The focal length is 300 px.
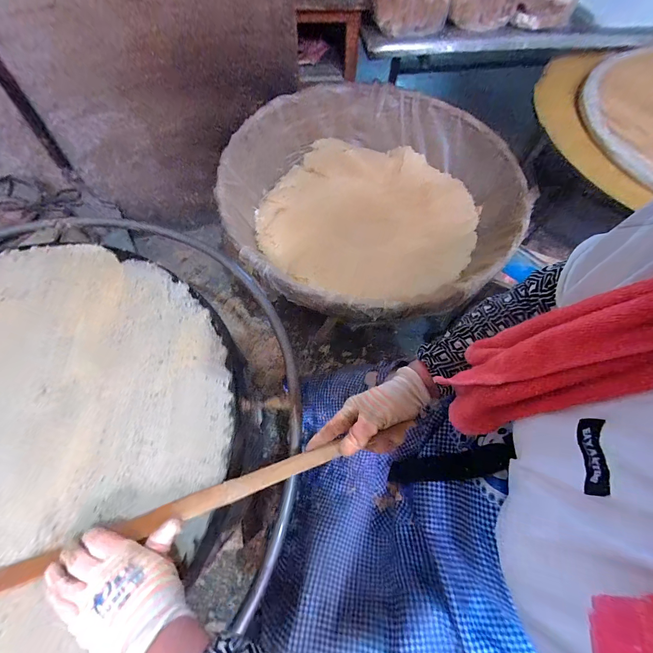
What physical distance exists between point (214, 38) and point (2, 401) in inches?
36.09

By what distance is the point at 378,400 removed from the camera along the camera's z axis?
382 mm

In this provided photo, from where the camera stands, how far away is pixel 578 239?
1287 mm

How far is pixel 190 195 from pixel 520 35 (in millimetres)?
1109

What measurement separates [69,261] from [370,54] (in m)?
0.911

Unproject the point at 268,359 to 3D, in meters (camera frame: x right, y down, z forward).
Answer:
(-0.195, 0.110, 1.015)

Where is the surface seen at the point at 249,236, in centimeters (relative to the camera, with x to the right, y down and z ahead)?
(-21.3, -24.8, 83.5)

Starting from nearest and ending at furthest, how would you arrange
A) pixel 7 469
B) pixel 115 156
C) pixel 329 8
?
1. pixel 7 469
2. pixel 329 8
3. pixel 115 156

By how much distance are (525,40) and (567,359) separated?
1.052 metres

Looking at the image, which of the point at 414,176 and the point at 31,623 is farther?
the point at 414,176

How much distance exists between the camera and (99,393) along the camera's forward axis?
17.27 inches

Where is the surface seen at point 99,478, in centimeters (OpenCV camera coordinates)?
(-29.3, 19.6, 39.0)

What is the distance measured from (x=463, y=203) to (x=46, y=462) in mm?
1057

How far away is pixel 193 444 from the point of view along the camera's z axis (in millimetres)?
412

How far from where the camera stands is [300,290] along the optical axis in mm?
620

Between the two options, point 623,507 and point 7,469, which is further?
point 7,469

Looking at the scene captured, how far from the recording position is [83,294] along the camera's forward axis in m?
0.498

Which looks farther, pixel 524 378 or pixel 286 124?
pixel 286 124

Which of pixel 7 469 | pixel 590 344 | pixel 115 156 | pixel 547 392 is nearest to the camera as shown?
pixel 590 344

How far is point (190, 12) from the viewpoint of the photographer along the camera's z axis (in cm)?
71.7

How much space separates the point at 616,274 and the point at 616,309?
77 millimetres

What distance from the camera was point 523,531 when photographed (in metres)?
0.231

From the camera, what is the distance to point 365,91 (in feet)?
3.100
